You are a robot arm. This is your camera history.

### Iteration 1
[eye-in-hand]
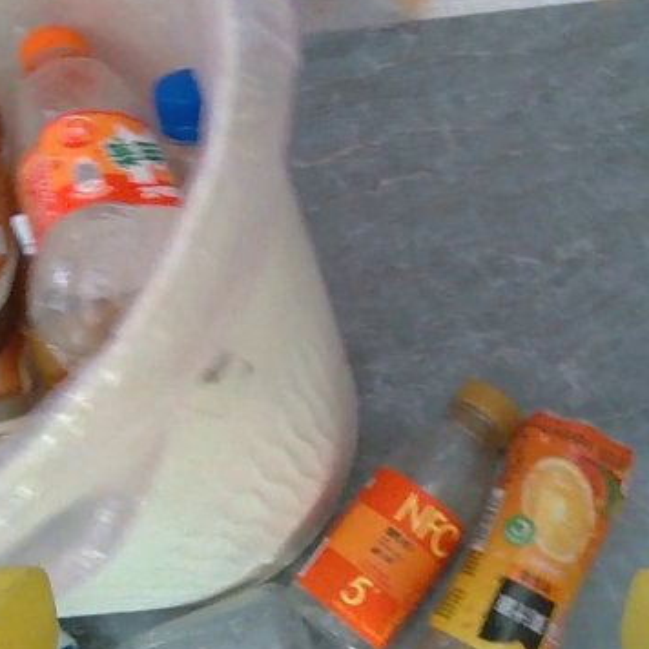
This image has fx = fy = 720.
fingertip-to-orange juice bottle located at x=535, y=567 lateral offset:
Right: 9.4 centimetres

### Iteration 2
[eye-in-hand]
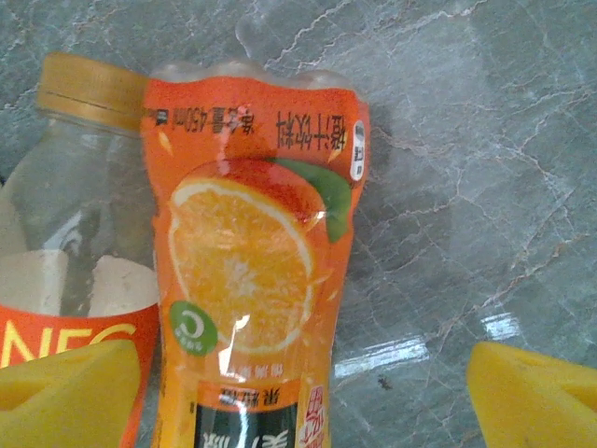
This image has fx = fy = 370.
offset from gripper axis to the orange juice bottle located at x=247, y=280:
Left: 1.4 centimetres, then up: 2.1 centimetres
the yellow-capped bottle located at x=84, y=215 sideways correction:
Left: 6.9 centimetres
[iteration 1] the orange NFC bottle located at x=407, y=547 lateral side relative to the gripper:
Right
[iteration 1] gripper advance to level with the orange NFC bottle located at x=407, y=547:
20.5 centimetres
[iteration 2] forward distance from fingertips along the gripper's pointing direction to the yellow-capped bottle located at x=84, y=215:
3.4 centimetres
